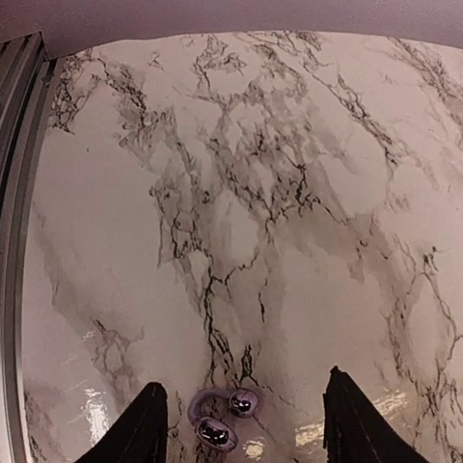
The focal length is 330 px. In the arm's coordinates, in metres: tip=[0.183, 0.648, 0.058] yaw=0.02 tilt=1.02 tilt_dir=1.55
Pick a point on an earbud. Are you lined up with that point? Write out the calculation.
Earbud: at (213, 433)
Spot straight below the gripper: (235, 402)
Error right in the image ≈ -0.009 m
Error up in the image ≈ -0.013 m
Image right, in the arm's axes = (cos(yaw), sin(yaw)) = (cos(0.02), sin(0.02)) = (1.000, 0.020)
Image up, in the arm's axes = (-sin(yaw), cos(yaw)) = (-0.020, 1.000)
Move = error right * image right + error up * image up = -0.009 * (1.000, 0.020) + (-0.013) * (-0.020, 1.000) = (-0.009, -0.013) m
New position = tip + move = (0.183, 0.648) + (-0.009, -0.013) = (0.174, 0.635) m
Distance to move = sqrt((-0.009)^2 + (-0.013)^2) = 0.016 m
Lined up (within 0.02 m)? 0.016 < 0.02, so yes
